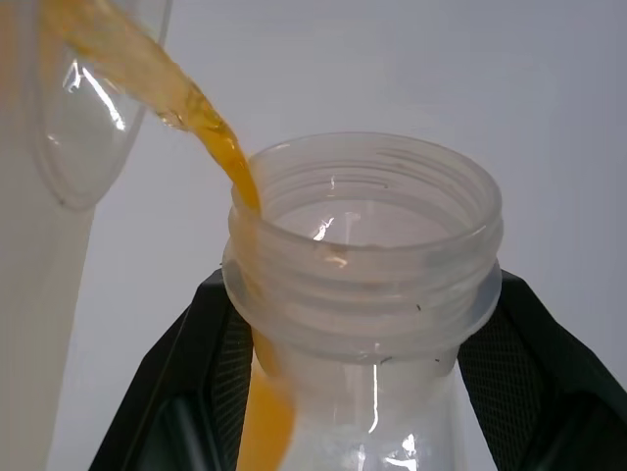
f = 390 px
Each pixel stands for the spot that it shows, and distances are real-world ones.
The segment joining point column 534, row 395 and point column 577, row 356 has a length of 1.0 cm.
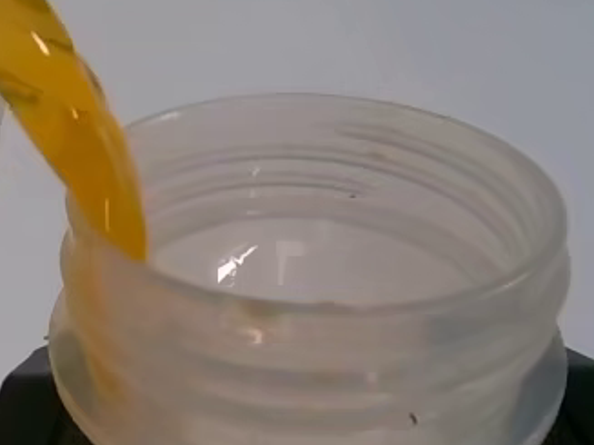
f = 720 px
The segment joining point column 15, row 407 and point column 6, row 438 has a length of 0.4 cm.
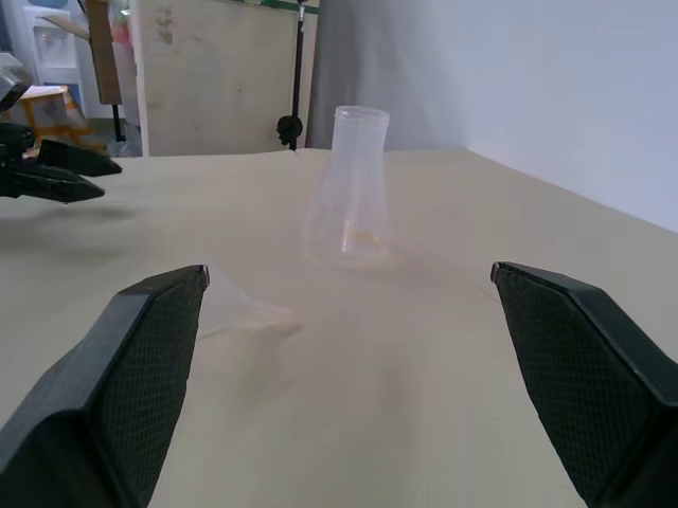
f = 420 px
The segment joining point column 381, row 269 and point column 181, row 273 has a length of 30.1 cm.
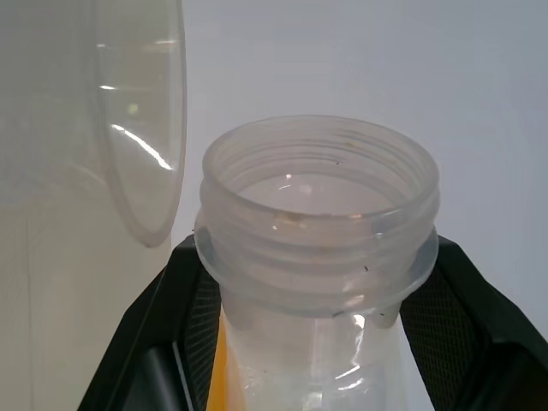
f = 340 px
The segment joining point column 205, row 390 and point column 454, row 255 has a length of 6.1 cm.
